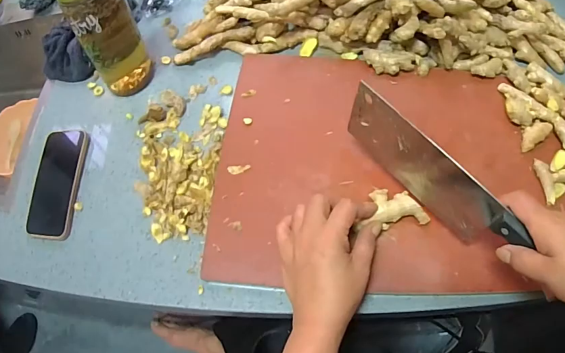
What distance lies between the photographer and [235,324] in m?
0.690

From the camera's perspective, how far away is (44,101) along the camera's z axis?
0.565 meters

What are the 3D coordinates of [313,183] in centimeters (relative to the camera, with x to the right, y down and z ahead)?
(3.4, 0.8, 45.8)

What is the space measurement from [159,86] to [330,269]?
1.146 feet

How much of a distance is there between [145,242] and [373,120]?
0.289 m

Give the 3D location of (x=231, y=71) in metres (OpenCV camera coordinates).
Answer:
(-0.073, -0.142, 0.555)

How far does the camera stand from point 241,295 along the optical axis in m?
0.423

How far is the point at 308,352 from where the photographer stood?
350mm

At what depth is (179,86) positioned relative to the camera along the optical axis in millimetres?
546

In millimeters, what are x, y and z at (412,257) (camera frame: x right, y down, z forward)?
(132, 85, 409)

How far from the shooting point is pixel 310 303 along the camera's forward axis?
14.42 inches

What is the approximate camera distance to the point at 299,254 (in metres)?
0.385

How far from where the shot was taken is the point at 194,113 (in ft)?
1.722

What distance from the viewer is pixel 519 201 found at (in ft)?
0.988

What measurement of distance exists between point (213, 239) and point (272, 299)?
8.8 cm
